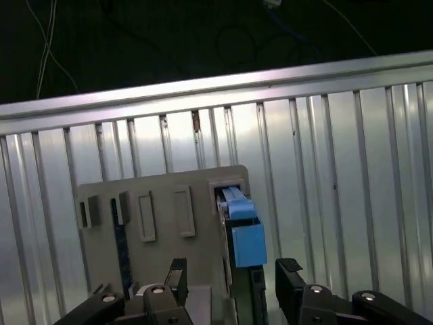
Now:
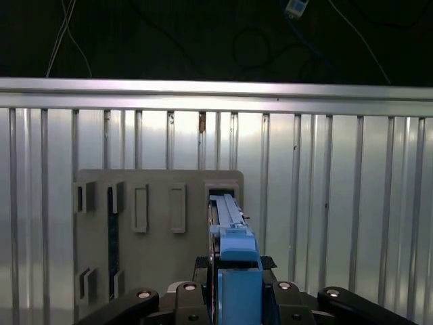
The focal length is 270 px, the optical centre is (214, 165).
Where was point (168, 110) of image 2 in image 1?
[159, 114]
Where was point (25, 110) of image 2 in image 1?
[15, 135]
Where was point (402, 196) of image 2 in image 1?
[411, 166]
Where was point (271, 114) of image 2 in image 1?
[265, 103]
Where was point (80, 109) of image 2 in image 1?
[71, 126]
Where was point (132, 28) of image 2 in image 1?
[114, 41]
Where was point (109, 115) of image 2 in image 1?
[101, 128]
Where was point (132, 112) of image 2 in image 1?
[124, 121]
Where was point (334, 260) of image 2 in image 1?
[351, 241]
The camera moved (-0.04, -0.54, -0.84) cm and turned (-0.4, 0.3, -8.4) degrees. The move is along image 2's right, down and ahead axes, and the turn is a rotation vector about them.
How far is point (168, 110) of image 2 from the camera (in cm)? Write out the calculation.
Match in image 1: (159, 114)
Lens distortion: small
Without the rotation = (159, 114) rotated by (0.4, -0.3, 8.4) degrees = (166, 104)
Disparity in y = 104 - 110 = -6 px, too small to triangulate
Estimated depth ~ 33.4 cm
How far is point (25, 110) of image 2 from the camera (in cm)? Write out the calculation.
Match in image 1: (15, 135)
Lens distortion: small
Without the rotation = (15, 135) rotated by (0.4, -0.3, 8.4) degrees = (19, 104)
Disparity in x = 19 - 25 = -6 px, too small to triangulate
Estimated depth ~ 33.3 cm
